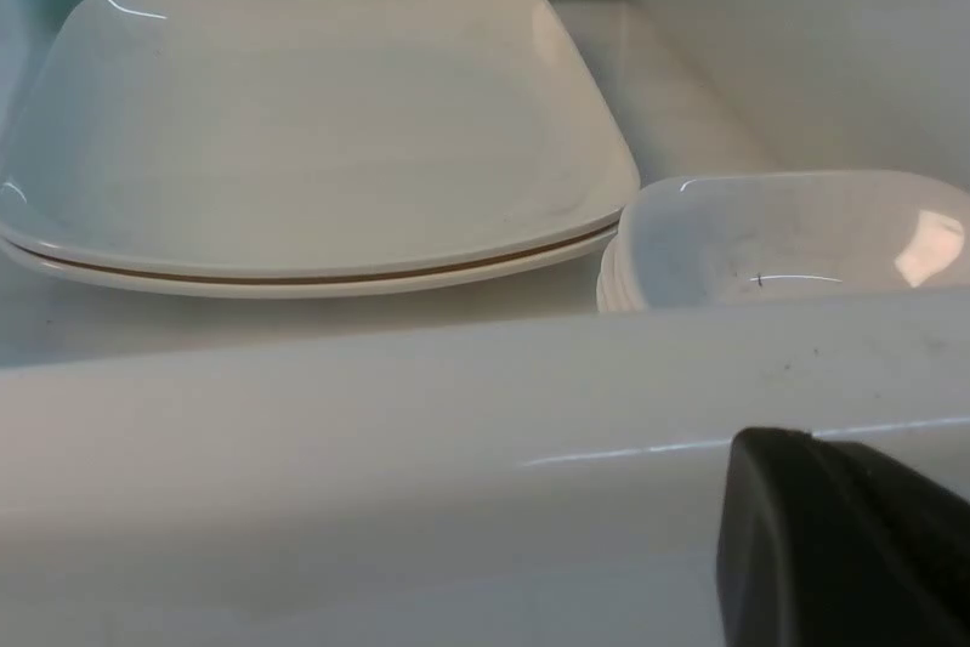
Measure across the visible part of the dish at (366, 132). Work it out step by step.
True span: about 24.2 cm
Edges: (8, 139), (616, 125)
Apparent span = sqrt((616 - 8)^2 + (139 - 125)^2) = 608 px
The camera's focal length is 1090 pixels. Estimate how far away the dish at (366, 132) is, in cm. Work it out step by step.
Depth = focal length * true span / apparent span = 1090 * 24.2 / 608 = 43.4 cm
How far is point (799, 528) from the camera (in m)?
0.095
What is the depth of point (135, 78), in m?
0.485
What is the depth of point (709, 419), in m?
0.145
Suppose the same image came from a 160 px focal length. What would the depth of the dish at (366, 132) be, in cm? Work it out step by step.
Depth = focal length * true span / apparent span = 160 * 24.2 / 608 = 6.4 cm
